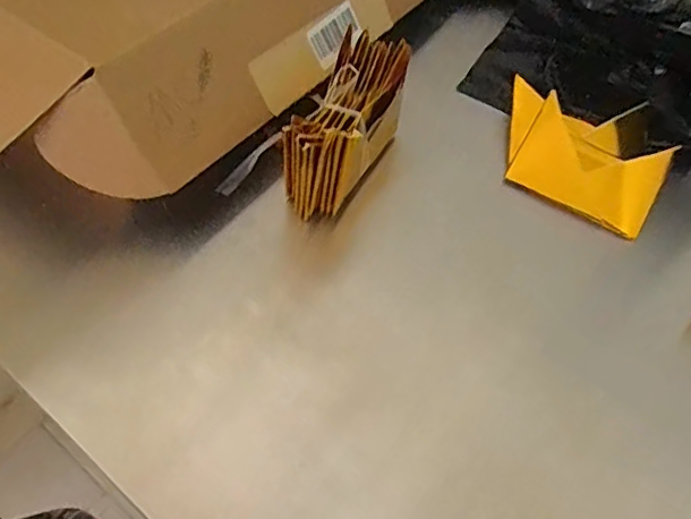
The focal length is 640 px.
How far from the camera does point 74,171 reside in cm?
37.9

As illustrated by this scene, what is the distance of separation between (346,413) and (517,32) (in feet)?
1.143

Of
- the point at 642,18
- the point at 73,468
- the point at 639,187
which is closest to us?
the point at 639,187

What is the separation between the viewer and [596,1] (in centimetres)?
49.3

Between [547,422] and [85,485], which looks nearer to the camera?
[547,422]

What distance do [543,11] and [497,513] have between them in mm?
392

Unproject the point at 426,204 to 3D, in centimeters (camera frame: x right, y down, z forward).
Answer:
(5.7, -3.9, 45.1)

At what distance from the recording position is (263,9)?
1.372 ft

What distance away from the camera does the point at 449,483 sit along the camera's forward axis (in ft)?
1.131

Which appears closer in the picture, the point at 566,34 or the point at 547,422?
the point at 547,422

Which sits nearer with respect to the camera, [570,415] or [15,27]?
[570,415]

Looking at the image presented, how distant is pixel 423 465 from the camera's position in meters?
0.351

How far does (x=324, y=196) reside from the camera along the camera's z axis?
1.344ft

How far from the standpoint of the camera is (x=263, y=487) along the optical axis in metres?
0.340

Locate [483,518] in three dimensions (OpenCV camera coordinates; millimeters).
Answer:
(71, 134, 332)

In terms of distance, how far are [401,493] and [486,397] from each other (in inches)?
3.08

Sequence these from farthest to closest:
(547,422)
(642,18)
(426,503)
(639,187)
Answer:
(642,18)
(639,187)
(547,422)
(426,503)

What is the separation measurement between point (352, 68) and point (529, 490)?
0.276m

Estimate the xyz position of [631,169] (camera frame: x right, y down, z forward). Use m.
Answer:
(0.197, -0.062, 0.443)

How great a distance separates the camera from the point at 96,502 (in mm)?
1023

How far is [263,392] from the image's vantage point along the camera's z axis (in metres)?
0.371

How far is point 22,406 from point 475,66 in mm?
881

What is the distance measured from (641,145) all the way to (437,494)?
29.5cm
